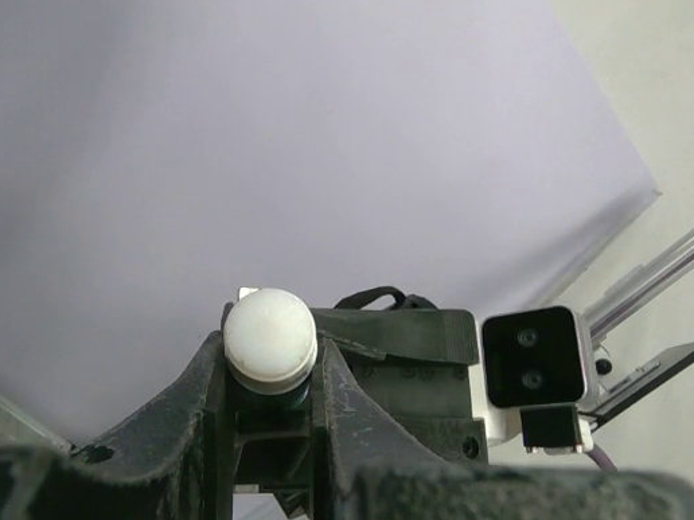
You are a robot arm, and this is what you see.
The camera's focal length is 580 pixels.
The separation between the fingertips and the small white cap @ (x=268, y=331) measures 1.6 inches.
